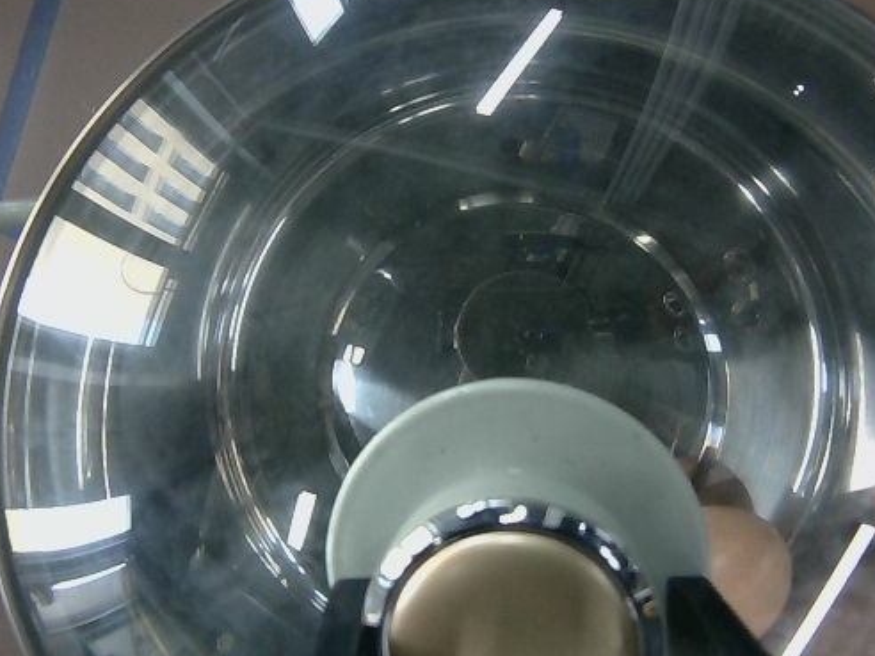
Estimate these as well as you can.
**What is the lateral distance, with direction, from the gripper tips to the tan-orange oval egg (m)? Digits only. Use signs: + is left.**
-0.074

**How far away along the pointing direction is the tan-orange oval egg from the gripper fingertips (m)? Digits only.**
0.083

